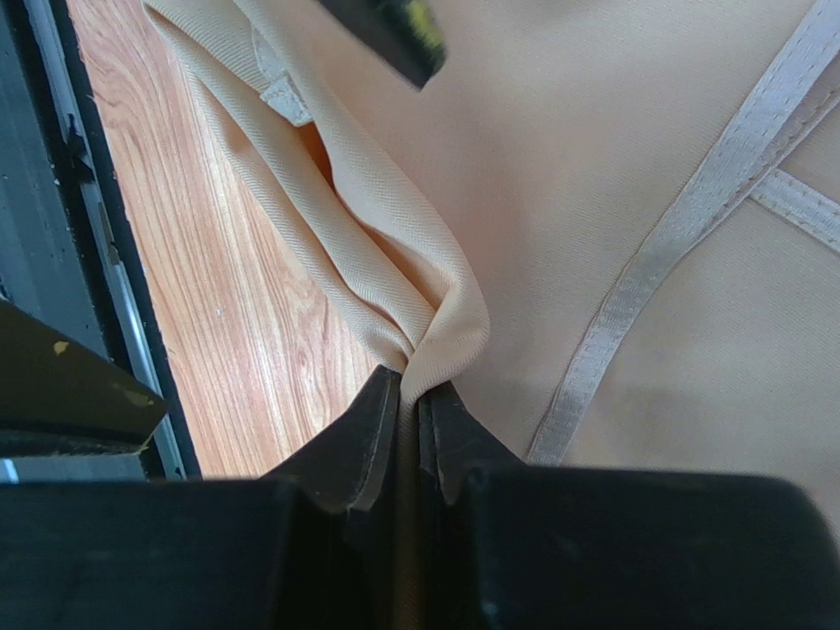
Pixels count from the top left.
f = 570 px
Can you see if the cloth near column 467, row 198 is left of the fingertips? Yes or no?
no
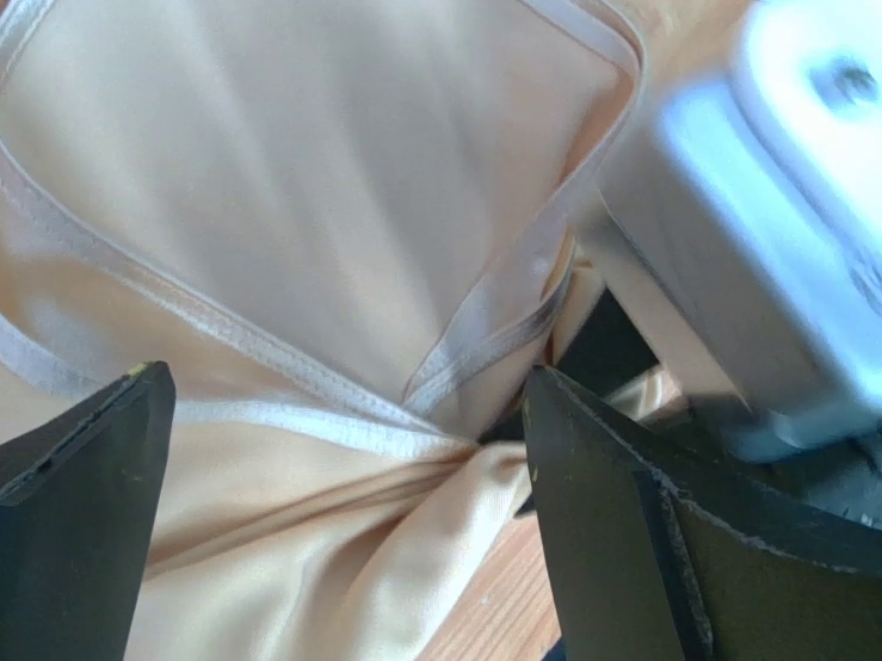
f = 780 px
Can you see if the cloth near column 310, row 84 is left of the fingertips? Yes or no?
yes
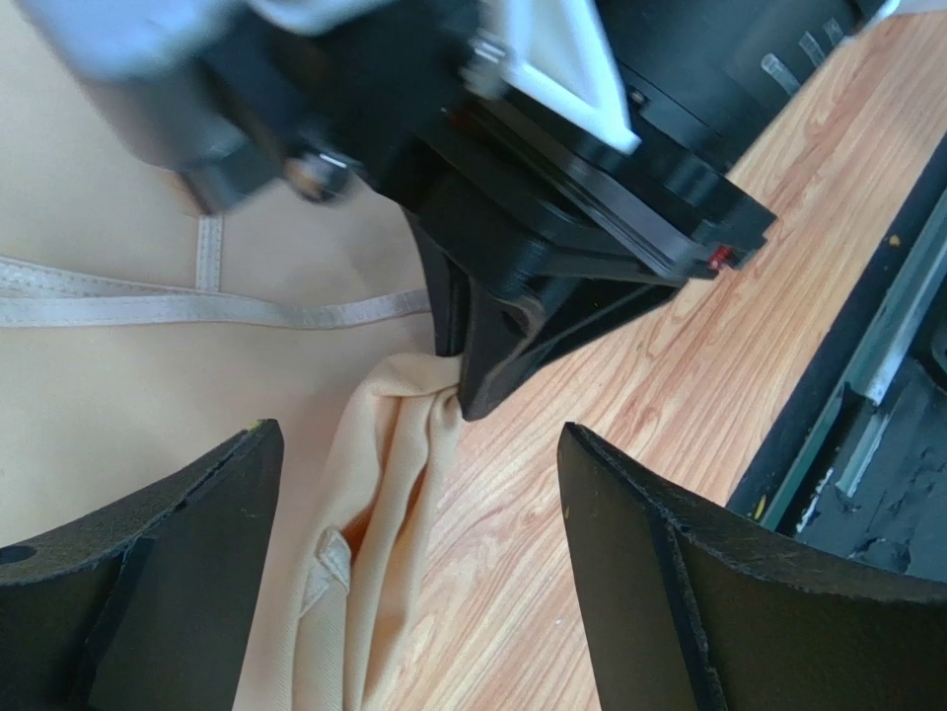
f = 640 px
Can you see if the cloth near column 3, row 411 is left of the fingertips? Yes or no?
yes
